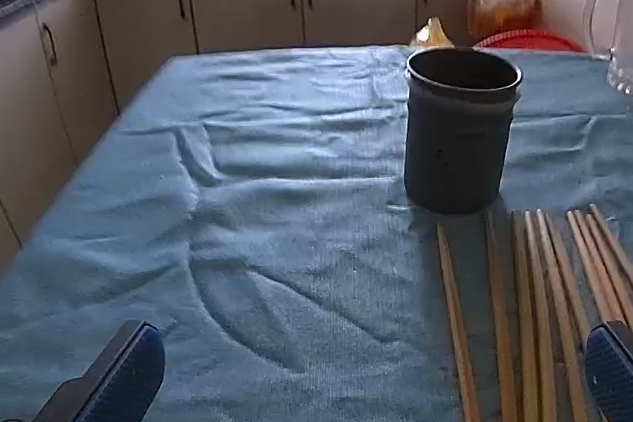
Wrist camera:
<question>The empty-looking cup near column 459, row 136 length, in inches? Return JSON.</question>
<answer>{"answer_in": 4.9}</answer>
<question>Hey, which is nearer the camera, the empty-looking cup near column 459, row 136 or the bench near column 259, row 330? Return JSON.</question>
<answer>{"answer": "bench"}</answer>
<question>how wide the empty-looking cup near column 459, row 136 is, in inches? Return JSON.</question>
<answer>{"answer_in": 2.8}</answer>
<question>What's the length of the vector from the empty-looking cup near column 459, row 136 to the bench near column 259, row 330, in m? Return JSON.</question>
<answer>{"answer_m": 0.175}</answer>
